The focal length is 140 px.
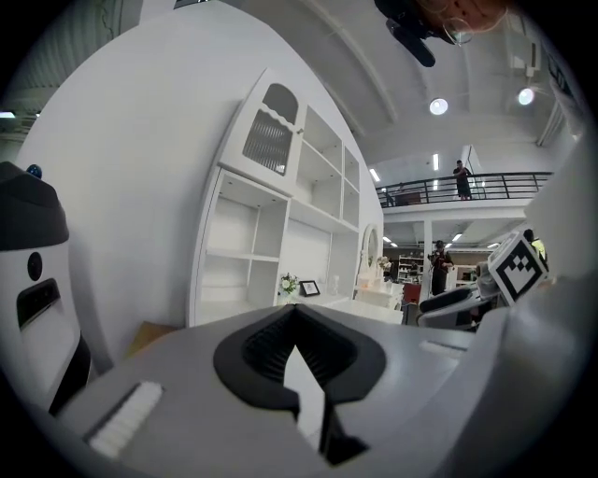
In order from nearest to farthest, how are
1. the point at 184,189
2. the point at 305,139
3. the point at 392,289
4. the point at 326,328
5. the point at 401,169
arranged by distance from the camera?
the point at 326,328
the point at 184,189
the point at 305,139
the point at 392,289
the point at 401,169

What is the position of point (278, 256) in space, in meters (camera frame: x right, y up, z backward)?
(-0.065, -0.071, -0.520)

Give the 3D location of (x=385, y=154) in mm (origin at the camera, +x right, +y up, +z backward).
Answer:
(3354, 3123, -4335)

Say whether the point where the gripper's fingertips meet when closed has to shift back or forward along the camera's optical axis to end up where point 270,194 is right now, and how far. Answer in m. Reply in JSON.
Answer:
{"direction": "forward", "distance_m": 0.396}

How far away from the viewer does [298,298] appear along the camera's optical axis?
0.836m

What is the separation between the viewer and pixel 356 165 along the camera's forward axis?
1.088 metres

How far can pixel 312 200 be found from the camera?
999 mm

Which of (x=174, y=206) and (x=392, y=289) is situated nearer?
(x=174, y=206)

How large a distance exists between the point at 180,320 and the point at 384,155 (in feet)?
21.212

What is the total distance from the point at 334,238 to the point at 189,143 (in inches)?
44.78

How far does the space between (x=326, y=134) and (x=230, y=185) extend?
81.1 centimetres

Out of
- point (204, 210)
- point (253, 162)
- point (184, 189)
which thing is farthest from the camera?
point (184, 189)

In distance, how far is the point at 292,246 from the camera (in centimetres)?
89.4

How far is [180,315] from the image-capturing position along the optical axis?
450 mm

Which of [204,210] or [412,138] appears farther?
[412,138]

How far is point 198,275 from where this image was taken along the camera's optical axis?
0.330 metres

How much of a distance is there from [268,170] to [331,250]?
2.876 feet

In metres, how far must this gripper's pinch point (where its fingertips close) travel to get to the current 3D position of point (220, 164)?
0.426

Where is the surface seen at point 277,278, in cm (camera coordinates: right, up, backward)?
(-7.1, -15.5, -51.0)

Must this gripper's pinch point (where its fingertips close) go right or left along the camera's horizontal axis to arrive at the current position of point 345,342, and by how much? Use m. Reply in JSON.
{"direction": "right", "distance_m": 0.017}

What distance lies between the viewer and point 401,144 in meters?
3.881

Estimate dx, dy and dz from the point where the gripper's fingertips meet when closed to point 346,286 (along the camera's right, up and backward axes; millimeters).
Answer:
(375, -322, -904)

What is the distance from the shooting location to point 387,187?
4527mm

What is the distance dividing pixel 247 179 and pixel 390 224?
207.38 inches

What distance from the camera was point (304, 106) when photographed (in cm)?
59.3

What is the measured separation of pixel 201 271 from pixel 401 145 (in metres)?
6.436

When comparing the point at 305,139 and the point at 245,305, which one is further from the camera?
the point at 305,139
